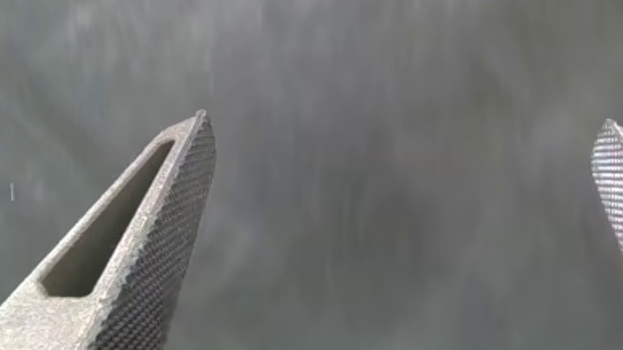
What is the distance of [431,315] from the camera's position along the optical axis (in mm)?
240

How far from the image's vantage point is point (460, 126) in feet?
0.821

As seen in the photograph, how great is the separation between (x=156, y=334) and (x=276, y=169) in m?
0.179

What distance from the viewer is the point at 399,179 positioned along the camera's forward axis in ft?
0.837

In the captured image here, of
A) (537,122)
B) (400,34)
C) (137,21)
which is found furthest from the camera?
(137,21)

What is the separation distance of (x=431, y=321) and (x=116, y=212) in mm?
175

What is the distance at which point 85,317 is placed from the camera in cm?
8.4

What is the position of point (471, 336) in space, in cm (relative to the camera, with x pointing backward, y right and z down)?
(-23.3, 7.3, 7.3)

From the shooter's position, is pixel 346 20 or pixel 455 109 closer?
pixel 455 109

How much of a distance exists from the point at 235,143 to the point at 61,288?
0.198m

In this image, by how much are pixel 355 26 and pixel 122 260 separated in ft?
0.706

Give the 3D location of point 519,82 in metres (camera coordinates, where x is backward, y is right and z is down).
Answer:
(-0.245, 0.102, -0.045)

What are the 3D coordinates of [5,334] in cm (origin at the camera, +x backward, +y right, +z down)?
(-8.2, -4.5, 2.3)

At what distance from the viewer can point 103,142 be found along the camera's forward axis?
310 millimetres

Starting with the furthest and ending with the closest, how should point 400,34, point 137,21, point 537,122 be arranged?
point 137,21
point 400,34
point 537,122

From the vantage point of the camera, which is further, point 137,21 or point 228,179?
point 137,21

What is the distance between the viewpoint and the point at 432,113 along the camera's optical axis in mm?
256

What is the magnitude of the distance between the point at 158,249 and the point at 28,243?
248 mm

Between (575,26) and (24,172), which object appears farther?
(24,172)

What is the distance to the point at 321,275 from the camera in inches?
10.19

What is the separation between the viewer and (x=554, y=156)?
0.234 meters

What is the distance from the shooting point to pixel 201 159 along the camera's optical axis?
12.7cm

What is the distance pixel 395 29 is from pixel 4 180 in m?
0.245
